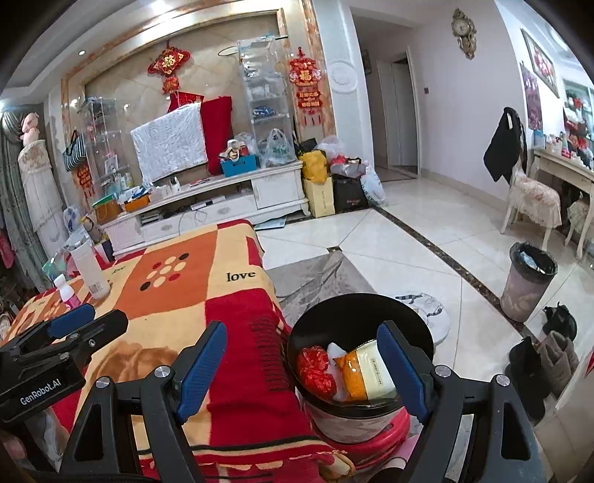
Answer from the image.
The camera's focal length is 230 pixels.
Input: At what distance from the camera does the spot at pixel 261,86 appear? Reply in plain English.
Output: Estimated at 1.64 meters.
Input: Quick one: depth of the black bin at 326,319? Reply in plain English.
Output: Approximately 0.36 meters.
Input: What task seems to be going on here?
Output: Possibly tidying up or putting trash in a bin
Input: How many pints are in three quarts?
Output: Six pints
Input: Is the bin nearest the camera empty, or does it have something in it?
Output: It has something in it
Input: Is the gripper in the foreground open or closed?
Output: The gripper is open, with its blue-padded jaws spread apart.
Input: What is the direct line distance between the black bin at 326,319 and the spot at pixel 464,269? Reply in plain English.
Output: I'd say 1.16 meters.
